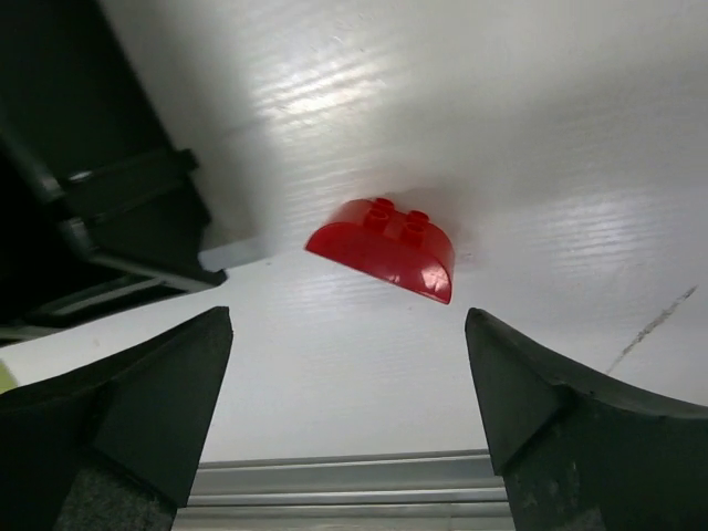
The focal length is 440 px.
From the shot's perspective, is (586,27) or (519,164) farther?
(519,164)

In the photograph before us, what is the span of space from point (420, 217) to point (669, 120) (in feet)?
0.32

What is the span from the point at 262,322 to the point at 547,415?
0.18m

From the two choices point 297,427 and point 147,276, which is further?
point 297,427

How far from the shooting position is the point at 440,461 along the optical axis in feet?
0.85

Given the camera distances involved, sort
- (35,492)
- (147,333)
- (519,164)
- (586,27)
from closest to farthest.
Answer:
(35,492) → (586,27) → (519,164) → (147,333)

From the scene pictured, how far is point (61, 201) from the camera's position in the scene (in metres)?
0.14

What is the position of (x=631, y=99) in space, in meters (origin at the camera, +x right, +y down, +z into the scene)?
(0.098, -0.060, 0.157)

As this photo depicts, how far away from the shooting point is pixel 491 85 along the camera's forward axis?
0.17 m

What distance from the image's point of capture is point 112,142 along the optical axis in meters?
0.17

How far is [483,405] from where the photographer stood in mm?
127

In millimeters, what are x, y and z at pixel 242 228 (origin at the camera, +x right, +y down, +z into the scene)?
(-61, -17, 217)

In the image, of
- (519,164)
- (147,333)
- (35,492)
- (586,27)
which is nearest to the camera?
(35,492)

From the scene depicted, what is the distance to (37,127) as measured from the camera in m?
0.14

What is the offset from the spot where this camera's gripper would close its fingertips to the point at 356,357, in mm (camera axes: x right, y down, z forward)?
(2, 33, 87)

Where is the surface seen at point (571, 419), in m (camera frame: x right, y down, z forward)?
(0.035, 0.027, 0.073)

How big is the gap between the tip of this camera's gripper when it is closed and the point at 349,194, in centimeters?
6.9

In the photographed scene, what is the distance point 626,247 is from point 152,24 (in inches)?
8.73

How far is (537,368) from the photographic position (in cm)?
9.1

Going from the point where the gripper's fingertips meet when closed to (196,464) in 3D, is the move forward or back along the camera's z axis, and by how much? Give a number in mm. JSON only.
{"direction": "back", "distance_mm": 28}

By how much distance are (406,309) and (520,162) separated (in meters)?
0.09

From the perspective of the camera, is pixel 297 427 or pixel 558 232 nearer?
pixel 558 232

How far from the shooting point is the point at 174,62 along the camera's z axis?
189mm

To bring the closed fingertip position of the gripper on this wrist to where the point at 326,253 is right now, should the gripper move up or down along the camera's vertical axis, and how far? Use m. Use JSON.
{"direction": "up", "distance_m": 0.022}

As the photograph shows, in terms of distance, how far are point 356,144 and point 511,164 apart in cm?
6.5

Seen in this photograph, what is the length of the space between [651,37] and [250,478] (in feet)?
1.11

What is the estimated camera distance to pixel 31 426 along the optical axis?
2.42 inches
